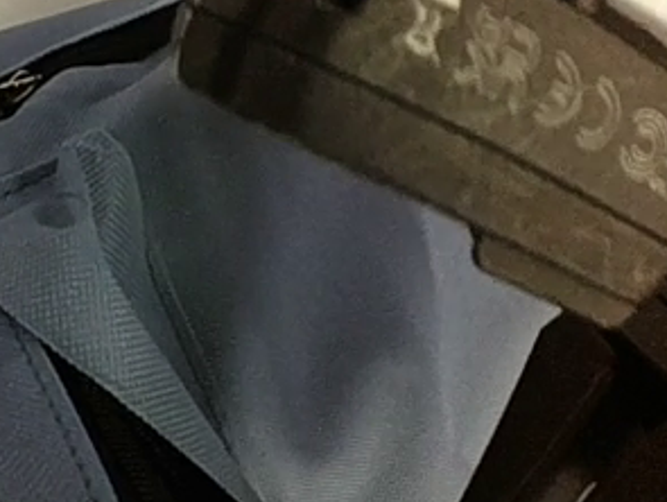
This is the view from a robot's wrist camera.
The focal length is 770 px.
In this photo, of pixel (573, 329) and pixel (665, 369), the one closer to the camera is pixel (665, 369).
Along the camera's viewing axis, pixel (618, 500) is nine centimetres out.
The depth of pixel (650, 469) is nine centimetres.
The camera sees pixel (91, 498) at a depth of ten centimetres.
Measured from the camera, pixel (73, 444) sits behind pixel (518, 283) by three centimetres.
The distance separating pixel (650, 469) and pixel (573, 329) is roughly three centimetres.
